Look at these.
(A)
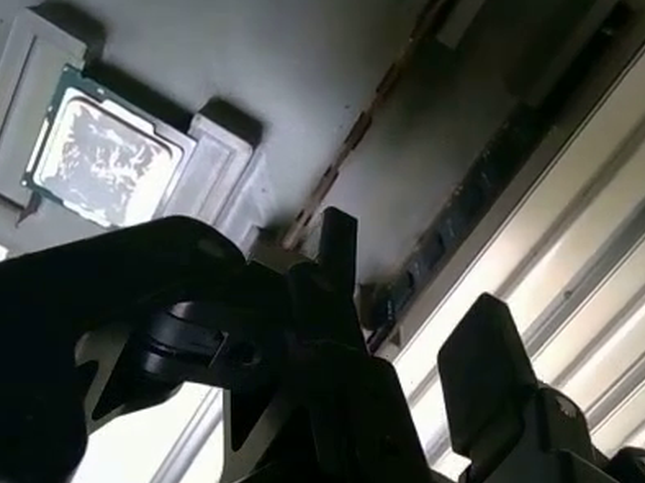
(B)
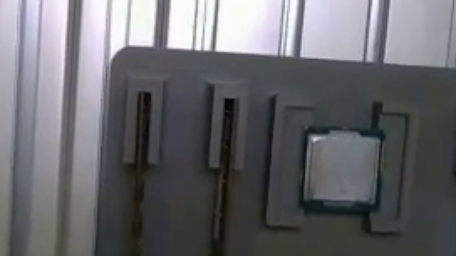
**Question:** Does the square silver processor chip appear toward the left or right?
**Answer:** Right

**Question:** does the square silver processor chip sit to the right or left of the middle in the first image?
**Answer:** Left

